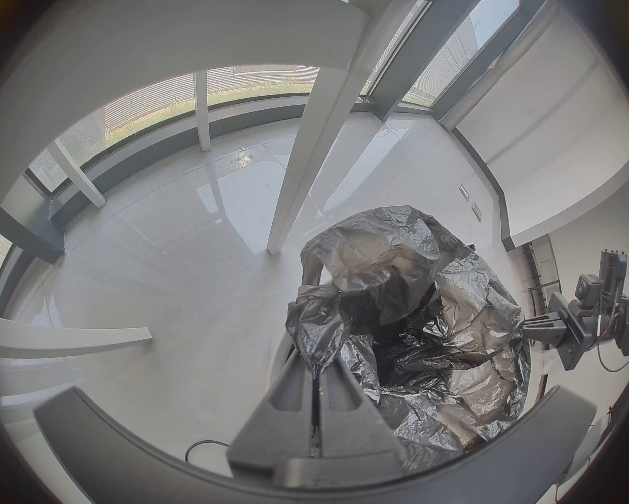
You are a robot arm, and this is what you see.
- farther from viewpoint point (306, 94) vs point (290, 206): point (306, 94)
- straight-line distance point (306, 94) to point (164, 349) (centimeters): 94.6
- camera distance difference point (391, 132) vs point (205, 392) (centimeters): 58.2
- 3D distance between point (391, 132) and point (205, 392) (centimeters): 129.1
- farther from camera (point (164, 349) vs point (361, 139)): point (361, 139)
